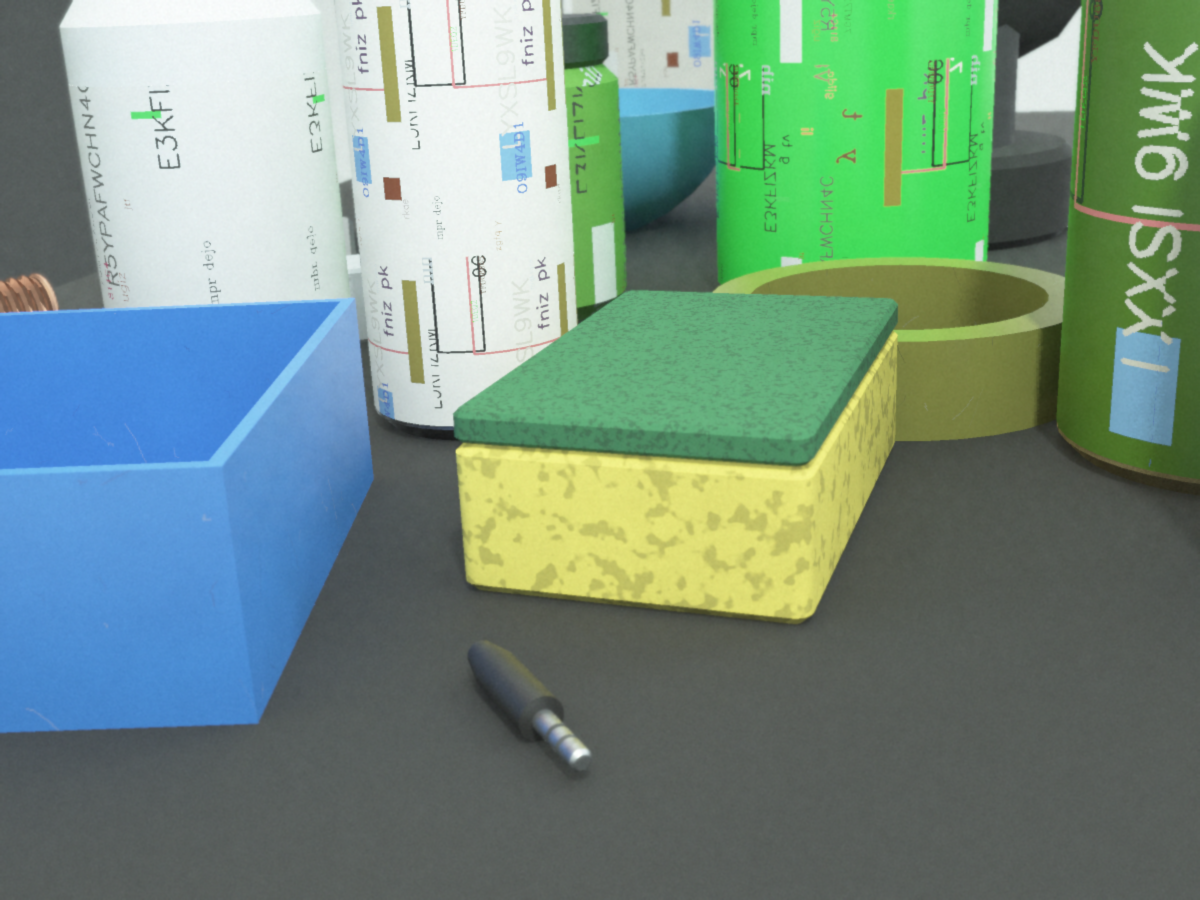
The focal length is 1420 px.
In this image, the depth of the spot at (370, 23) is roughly 32 cm.
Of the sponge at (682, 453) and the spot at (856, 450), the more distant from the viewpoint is the spot at (856, 450).
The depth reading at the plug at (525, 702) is 21 cm.
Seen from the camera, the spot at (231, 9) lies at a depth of 35 cm.
